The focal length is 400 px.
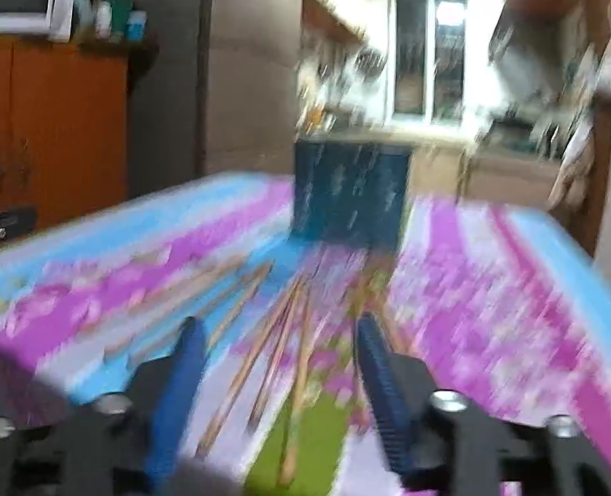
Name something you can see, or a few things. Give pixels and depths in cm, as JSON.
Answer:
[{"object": "striped floral tablecloth", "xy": [509, 306], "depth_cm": 37.0}]

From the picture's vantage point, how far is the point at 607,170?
123.4 cm

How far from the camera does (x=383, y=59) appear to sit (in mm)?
3425

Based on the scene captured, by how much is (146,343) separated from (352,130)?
10.325ft

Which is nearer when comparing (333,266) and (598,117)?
(333,266)

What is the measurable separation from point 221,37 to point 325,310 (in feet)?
3.252

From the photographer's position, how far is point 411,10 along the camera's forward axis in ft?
10.729

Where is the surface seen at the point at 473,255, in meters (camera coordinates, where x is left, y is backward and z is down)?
(-0.231, -0.518, 0.012)

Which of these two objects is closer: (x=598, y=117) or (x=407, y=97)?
(x=598, y=117)

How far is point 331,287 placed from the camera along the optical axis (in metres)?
0.404

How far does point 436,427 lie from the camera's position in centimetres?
7.5

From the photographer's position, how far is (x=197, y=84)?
1.065 m

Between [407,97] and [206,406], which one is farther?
[407,97]

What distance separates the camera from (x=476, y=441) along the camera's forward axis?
0.067 m

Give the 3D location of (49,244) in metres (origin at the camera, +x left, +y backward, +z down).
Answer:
(0.342, -0.461, -0.001)

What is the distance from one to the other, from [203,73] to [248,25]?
0.860 ft

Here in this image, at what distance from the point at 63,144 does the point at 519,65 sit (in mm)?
2626

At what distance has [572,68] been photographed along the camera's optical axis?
1.648 meters
